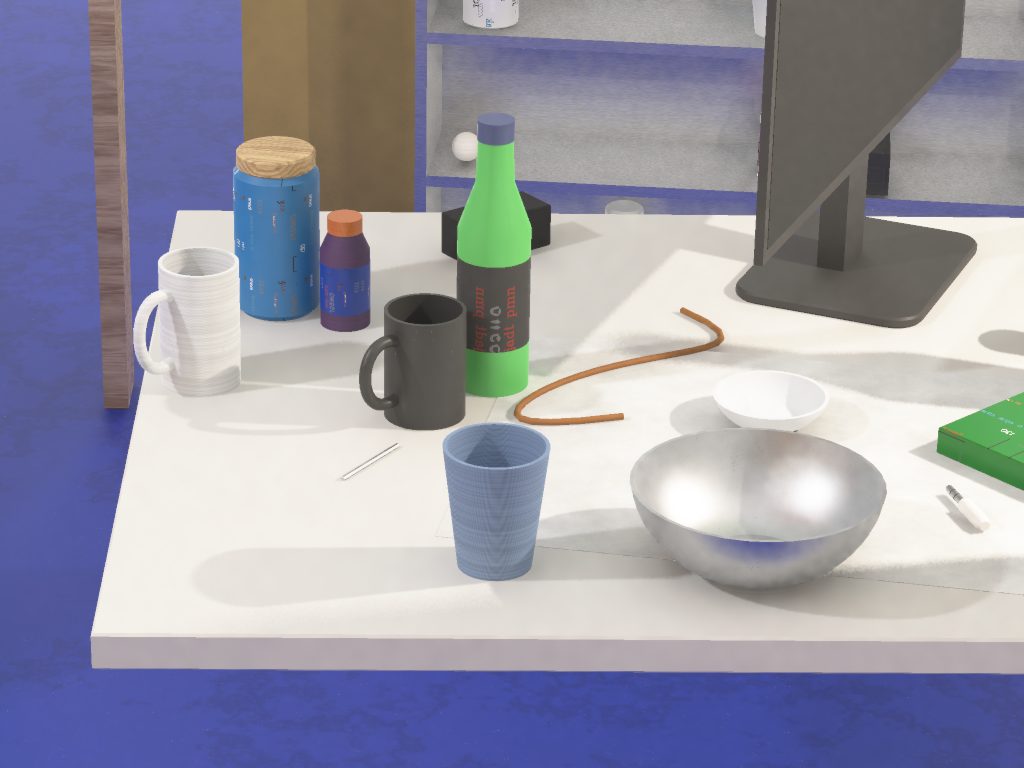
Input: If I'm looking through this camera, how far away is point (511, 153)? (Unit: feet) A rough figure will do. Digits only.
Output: 9
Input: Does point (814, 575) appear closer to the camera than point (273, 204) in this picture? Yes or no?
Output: yes
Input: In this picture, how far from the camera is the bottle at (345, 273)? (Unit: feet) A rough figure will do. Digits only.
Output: 9
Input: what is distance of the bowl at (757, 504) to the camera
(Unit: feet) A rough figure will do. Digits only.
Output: 8
